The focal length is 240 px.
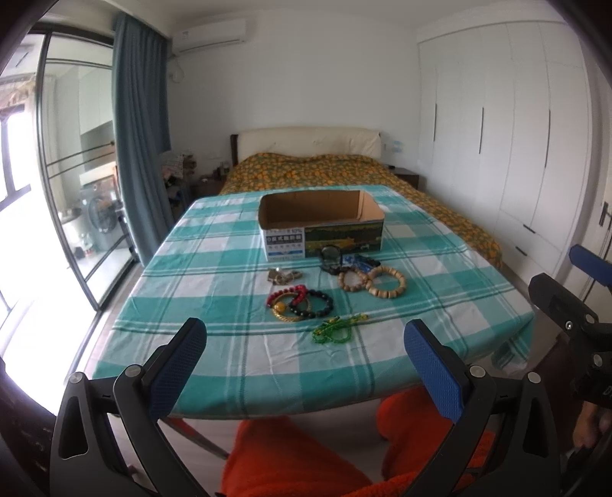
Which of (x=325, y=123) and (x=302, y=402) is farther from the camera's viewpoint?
(x=325, y=123)

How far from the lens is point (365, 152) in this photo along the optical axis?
2.528 metres

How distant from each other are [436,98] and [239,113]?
7.716 ft

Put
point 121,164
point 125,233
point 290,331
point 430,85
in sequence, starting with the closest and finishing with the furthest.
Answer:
point 290,331 < point 121,164 < point 125,233 < point 430,85

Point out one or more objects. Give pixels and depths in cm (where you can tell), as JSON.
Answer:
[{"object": "dark watch", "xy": [331, 260]}, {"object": "green bead strand", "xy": [337, 329]}, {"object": "open cardboard box", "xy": [320, 226], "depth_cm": 49.2}, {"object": "checked tablecloth", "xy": [214, 268], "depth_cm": 50.7}]

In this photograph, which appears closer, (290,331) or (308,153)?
(290,331)

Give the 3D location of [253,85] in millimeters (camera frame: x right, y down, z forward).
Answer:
(-566, -1877, 2123)

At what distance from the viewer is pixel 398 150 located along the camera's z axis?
107.11 inches

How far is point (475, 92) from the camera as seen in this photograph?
4.705ft

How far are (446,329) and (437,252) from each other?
10.28 inches

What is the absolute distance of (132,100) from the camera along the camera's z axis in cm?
122.4

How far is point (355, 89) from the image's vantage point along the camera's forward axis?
226.8cm

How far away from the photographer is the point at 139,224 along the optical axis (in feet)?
5.341

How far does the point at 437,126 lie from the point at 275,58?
2.046 m

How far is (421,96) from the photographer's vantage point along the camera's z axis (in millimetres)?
2317

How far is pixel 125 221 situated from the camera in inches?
63.52

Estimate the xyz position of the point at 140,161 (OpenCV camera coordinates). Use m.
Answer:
(-1.327, -0.744, 1.472)

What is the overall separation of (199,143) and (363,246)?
8.617ft
